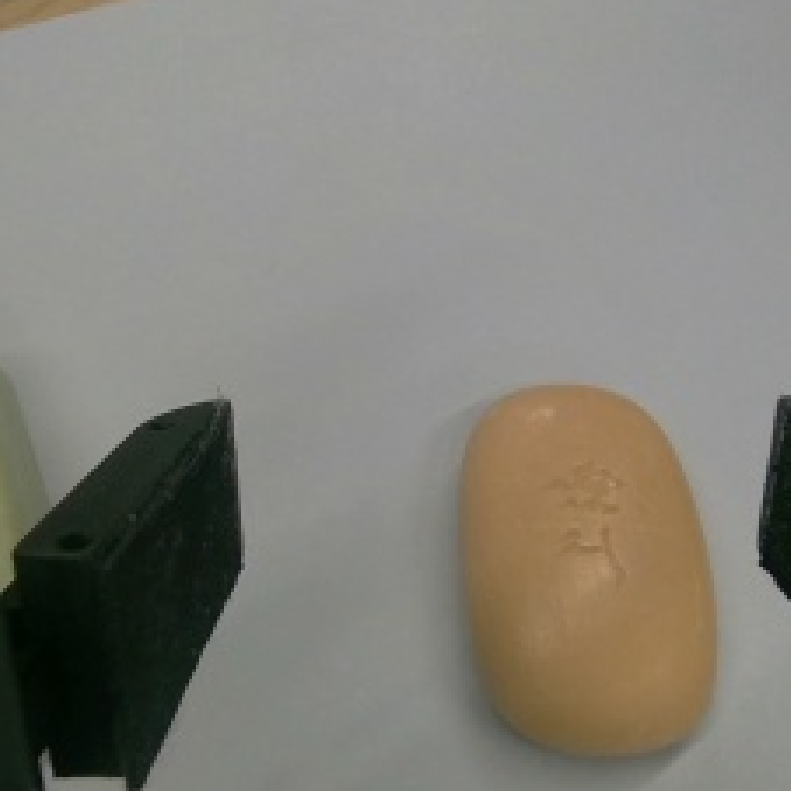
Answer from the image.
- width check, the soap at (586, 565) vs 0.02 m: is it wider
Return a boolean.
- true
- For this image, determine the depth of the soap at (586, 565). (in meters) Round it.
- Close to 0.17 m.
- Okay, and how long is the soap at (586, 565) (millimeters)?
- 89 mm.
